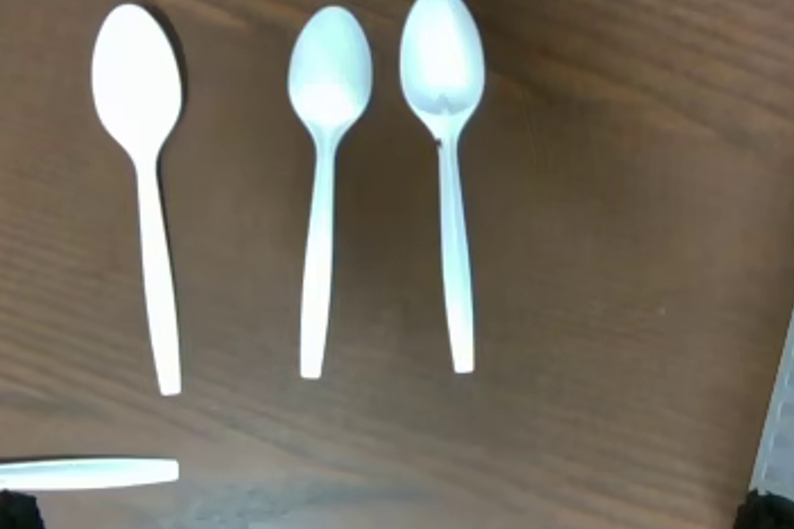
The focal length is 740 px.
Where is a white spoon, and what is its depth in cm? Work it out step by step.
Pixel: (333, 50)
Endpoints: (329, 7), (329, 308)
Size in pixels = 308 − 7 = 301 px
Physical size ≈ 13.7 cm
Depth = focal length × physical size ÷ size in pixels = 740 × 13.7 ÷ 301 = 33.7 cm
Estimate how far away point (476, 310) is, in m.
0.322
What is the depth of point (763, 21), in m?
0.345
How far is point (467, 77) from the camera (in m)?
0.325
